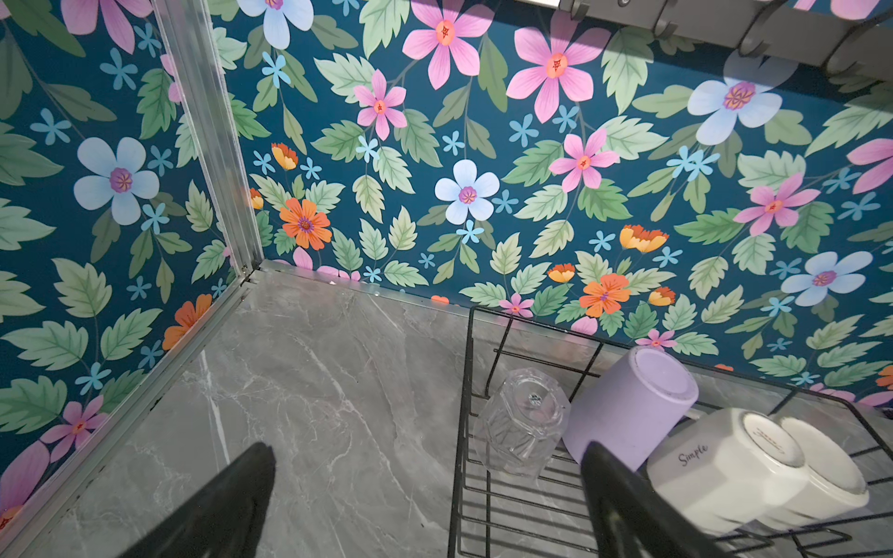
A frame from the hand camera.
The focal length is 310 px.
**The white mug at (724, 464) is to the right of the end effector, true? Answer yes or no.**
yes

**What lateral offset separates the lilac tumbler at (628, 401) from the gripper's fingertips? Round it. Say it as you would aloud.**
right: eighteen centimetres

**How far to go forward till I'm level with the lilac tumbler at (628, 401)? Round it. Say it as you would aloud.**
fifteen centimetres

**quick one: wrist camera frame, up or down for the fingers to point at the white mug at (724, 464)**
down

